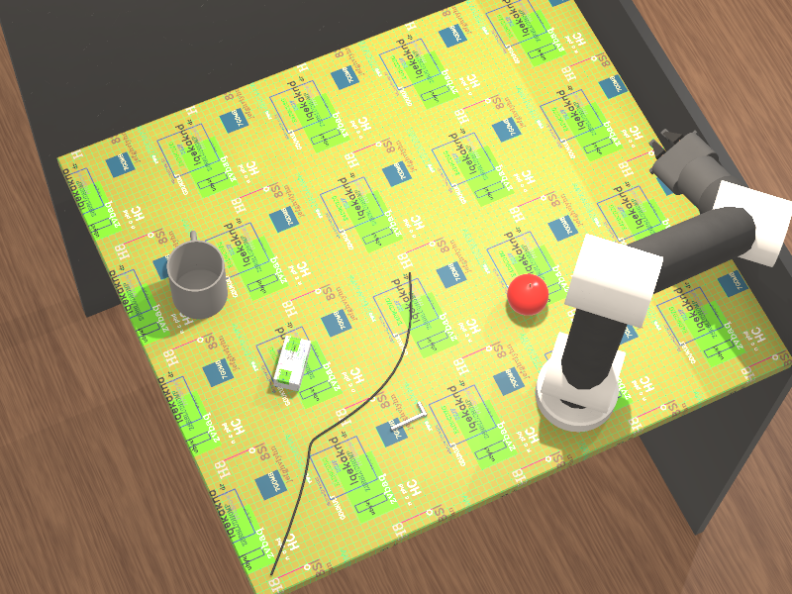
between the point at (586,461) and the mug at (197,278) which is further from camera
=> point at (586,461)
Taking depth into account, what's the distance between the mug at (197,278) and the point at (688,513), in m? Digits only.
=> 1.31
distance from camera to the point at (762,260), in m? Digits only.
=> 2.66
